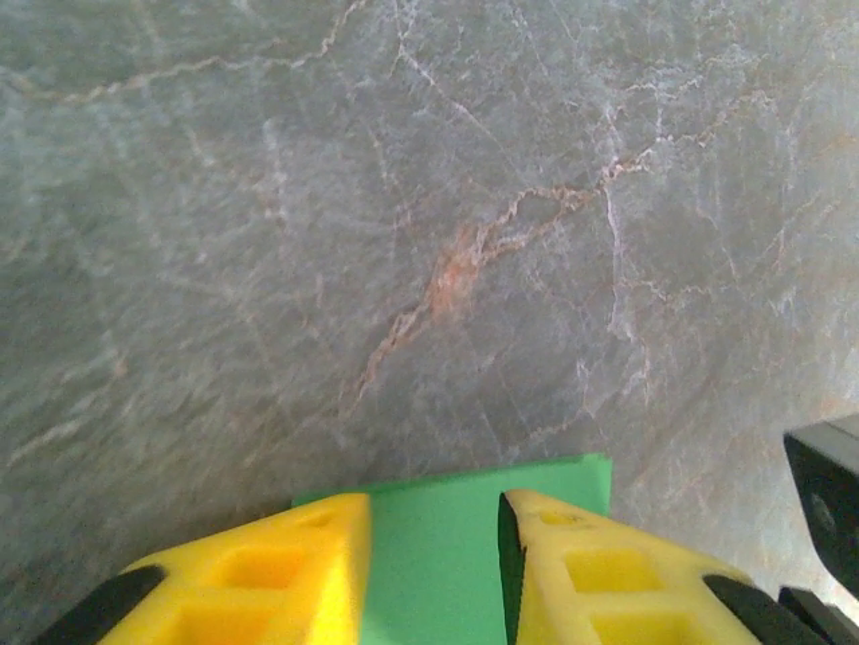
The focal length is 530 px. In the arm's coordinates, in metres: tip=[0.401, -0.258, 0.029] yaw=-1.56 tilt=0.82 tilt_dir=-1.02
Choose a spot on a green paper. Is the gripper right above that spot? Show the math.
Green paper: pixel (434, 590)
Spot straight below the gripper: (389, 500)
Gap right in the picture ≈ 0.012 m
Gap up in the picture ≈ -0.023 m
Picture right, in the arm's axes = (cos(yaw), sin(yaw)) = (cos(-1.56), sin(-1.56)) = (0.011, -1.000)
Picture up, in the arm's axes = (-sin(yaw), cos(yaw)) = (1.000, 0.011)
Move = gap right × picture right + gap up × picture up = 0.012 × (0.011, -1.000) + (-0.023) × (1.000, 0.011) = (-0.023, -0.012) m
Goal = tip + move = (0.401, -0.258) + (-0.023, -0.012) = (0.378, -0.270) m
Length of the move = √((-0.023)² + (-0.012)²) = 0.026 m
Lined up (within 0.02 m)? 0.026 ≥ 0.02, so no
